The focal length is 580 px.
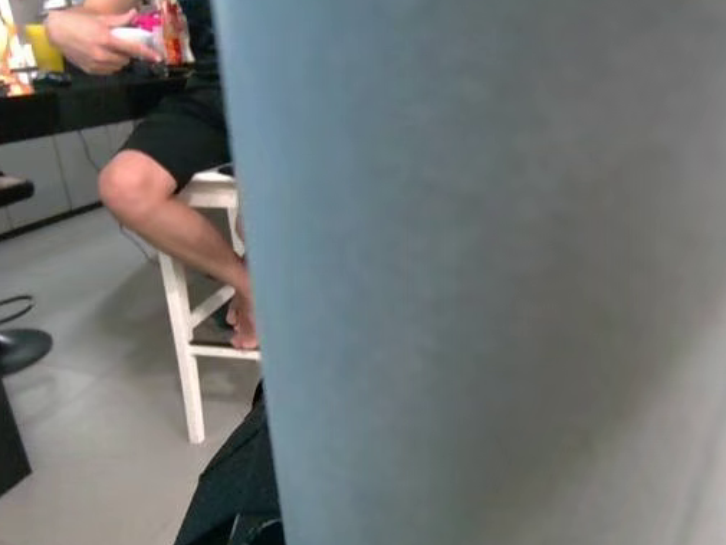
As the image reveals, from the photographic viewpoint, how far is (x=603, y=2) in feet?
0.150

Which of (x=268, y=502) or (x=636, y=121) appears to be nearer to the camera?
(x=636, y=121)

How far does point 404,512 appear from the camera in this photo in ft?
0.198

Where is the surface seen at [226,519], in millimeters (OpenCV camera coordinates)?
(-16, 29, 68)

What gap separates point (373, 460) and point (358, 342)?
0.013 meters

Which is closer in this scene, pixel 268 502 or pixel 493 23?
pixel 493 23

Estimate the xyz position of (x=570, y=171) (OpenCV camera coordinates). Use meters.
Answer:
(0.018, -0.008, 0.049)

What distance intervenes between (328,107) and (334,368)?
1.00 inches

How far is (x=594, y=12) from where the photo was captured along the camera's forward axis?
1.80 inches

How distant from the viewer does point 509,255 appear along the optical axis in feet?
0.167

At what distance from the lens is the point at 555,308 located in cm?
5.1

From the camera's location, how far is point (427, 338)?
54 millimetres

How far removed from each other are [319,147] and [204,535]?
46 mm

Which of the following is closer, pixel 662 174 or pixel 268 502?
pixel 662 174

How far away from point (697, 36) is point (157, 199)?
42.59 inches

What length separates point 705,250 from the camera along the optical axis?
49mm

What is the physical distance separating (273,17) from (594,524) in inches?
2.29

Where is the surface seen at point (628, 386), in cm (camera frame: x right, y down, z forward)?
(2.4, 1.0, 5.2)

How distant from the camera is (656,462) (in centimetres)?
5.5

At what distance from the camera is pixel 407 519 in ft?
0.199

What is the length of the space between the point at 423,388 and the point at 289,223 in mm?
21
